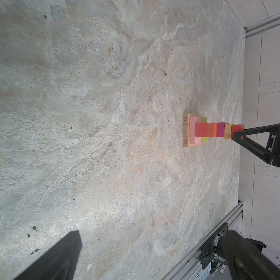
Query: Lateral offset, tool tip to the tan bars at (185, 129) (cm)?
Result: Right: 8.6 cm
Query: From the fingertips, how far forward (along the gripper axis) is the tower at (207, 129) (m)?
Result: 0.299 m
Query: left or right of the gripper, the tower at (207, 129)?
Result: Right
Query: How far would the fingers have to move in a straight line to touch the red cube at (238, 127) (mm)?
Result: 337 mm
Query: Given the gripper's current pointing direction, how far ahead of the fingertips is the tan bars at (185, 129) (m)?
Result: 0.303 m
